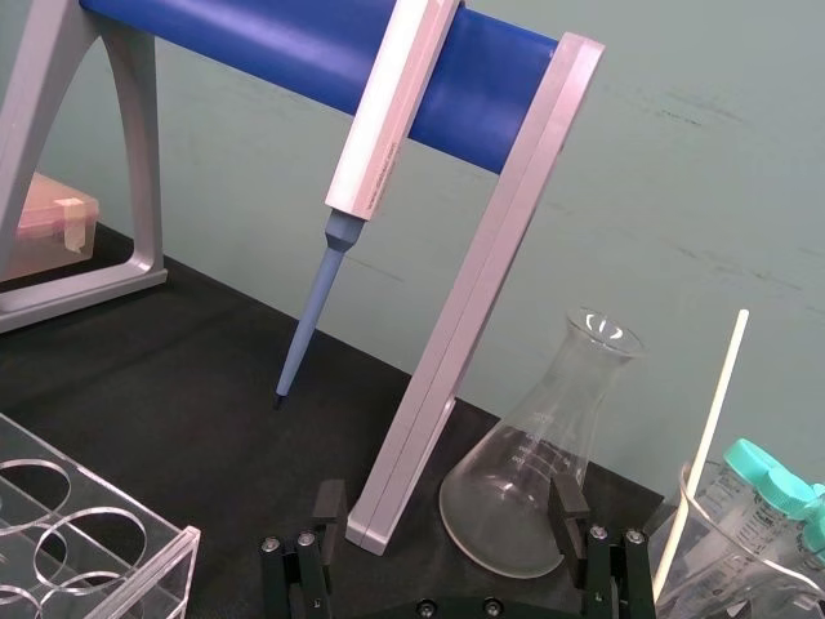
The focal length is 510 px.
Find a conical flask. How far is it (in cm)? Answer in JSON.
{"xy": [543, 453], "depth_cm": 26.7}
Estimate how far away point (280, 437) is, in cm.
33.0
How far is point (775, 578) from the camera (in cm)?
23.5
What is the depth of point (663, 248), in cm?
58.1
